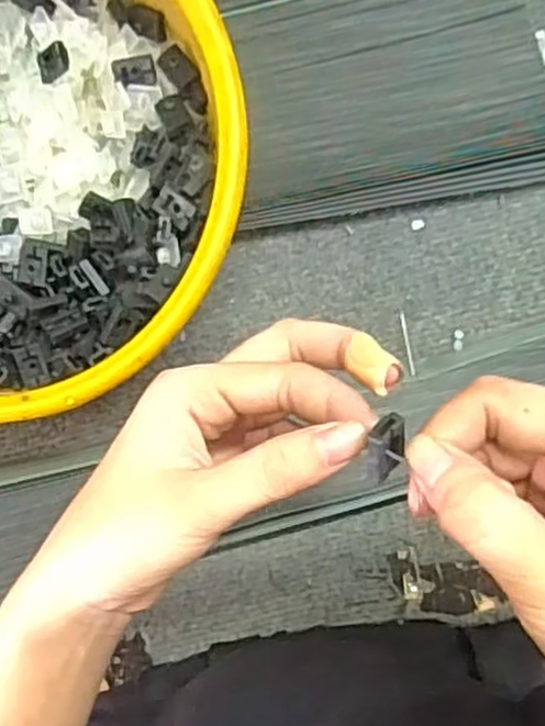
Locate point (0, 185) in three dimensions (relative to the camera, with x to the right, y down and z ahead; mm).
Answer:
(-134, -86, 394)

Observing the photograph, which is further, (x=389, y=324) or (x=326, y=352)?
(x=389, y=324)

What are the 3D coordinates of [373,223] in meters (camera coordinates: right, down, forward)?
(0.052, -0.072, 0.454)

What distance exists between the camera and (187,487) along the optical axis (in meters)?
0.244

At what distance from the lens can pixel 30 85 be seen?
39.5 centimetres

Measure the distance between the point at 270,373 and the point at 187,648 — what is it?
23.4 cm

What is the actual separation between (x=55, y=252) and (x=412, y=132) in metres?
0.192

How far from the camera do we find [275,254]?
17.82 inches

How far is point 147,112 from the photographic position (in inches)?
15.56

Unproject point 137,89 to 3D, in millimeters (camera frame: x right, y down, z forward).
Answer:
(-65, -126, 394)

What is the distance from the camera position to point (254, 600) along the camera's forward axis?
43.9 cm

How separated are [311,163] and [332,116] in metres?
0.024

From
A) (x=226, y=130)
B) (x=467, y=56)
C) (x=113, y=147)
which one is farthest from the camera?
(x=467, y=56)

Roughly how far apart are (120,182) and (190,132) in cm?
4.3

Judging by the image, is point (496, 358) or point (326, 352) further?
point (496, 358)

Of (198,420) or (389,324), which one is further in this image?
(389,324)

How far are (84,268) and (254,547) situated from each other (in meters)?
0.180

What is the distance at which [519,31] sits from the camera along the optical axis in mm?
444

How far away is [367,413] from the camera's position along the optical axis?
0.808ft

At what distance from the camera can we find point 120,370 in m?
0.350

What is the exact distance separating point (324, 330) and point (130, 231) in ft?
0.433

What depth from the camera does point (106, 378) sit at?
0.350m

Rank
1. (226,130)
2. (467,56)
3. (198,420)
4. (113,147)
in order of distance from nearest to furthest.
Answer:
1. (198,420)
2. (226,130)
3. (113,147)
4. (467,56)
